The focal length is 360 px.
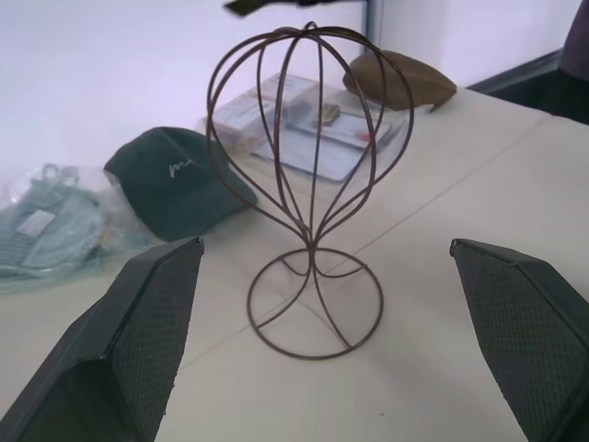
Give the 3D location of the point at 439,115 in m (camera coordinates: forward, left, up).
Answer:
(0.711, -0.285, 0.212)

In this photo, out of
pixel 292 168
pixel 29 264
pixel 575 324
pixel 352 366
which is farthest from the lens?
pixel 292 168

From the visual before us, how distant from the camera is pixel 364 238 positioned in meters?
0.48

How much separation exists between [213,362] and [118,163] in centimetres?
32.3

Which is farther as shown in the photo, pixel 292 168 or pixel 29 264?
pixel 292 168

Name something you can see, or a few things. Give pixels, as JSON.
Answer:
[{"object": "wire hat stand", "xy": [307, 184]}]

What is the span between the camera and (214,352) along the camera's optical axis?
1.250ft

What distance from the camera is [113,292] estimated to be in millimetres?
67

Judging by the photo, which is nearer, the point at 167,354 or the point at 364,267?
the point at 167,354

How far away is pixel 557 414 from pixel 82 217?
0.53m

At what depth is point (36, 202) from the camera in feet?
1.62

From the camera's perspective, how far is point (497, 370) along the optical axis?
8.2 cm

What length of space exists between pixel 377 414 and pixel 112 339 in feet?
1.05

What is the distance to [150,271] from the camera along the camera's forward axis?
0.233ft

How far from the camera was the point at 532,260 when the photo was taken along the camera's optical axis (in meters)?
0.08

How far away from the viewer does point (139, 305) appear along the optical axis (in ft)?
0.21

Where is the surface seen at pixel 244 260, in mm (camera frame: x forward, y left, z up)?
(474, 65, -48)

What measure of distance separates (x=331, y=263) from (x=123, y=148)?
1.136ft
